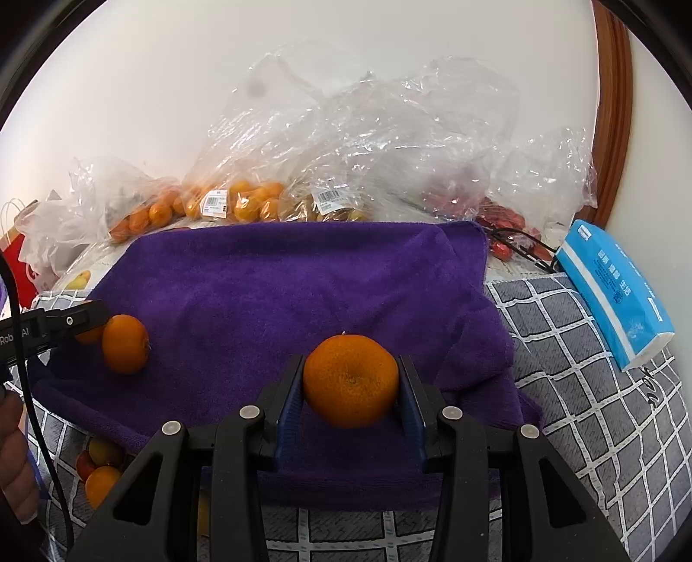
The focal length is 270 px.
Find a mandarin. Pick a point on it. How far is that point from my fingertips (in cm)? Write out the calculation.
Where the fingertips would meet: pixel (352, 368), depth ≈ 12.9 cm
Mandarin: pixel (350, 381), depth ≈ 9.4 cm
Ahead = object depth − fingertip depth = 9.4 − 12.9 = -3.5 cm
Right of the fingertips ≈ -0.1 cm
Down from the fingertips ≈ -0.5 cm
Straight-line distance = √(ahead² + right² + down²) = √((-3.5)² + (-0.1)² + (-0.5)²) = 3.5 cm
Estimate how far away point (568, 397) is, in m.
0.13
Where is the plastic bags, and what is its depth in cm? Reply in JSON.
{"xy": [389, 151], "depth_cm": 23.7}
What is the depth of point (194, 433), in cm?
6.6
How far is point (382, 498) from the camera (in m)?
0.09
